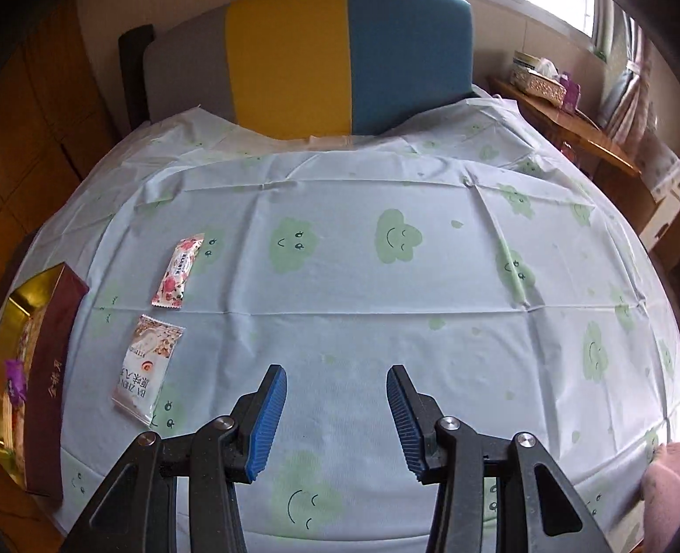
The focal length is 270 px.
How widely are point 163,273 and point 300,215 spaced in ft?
0.51

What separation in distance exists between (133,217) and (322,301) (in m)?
0.31

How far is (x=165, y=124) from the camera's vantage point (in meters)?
0.59

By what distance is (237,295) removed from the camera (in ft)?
0.71

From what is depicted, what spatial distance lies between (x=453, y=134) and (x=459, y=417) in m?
0.66

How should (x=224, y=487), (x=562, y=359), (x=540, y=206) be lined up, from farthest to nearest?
1. (x=540, y=206)
2. (x=562, y=359)
3. (x=224, y=487)

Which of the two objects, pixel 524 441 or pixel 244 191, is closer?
pixel 524 441

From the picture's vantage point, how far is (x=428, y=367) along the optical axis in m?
0.18

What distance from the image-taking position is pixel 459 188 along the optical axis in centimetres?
29.0

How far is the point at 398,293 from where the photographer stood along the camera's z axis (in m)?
0.21

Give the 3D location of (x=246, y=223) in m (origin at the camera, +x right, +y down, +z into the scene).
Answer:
(-0.097, -0.057, 0.266)

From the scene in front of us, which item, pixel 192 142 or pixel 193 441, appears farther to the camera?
pixel 192 142

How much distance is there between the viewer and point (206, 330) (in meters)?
0.20

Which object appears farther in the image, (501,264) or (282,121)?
(282,121)

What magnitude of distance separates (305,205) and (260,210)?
0.05m

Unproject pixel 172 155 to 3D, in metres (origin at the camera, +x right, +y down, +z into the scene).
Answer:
(-0.335, -0.255, 0.432)

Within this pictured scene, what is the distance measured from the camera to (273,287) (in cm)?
22.0

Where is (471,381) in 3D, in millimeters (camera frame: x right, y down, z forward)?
(96, 74, 168)

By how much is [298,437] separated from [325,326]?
8.4 centimetres

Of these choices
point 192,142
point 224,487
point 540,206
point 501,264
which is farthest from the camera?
point 192,142

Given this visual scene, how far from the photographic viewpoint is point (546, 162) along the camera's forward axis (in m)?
0.37

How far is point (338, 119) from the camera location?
732mm

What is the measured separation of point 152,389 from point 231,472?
0.517 ft
